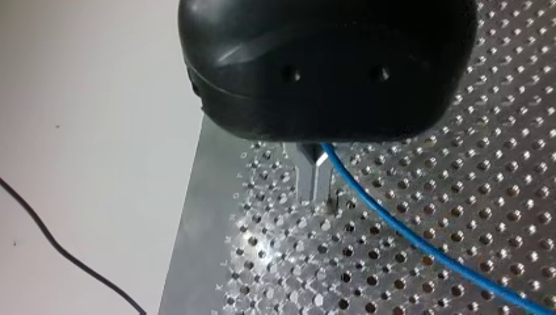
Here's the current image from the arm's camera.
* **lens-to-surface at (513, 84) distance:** 34cm.
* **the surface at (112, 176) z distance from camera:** 40cm.
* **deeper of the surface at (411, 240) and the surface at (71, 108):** The surface at (71, 108).
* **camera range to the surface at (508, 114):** 33cm.
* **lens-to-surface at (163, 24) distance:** 46cm.
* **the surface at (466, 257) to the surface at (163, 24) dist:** 40cm.
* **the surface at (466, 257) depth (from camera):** 30cm.
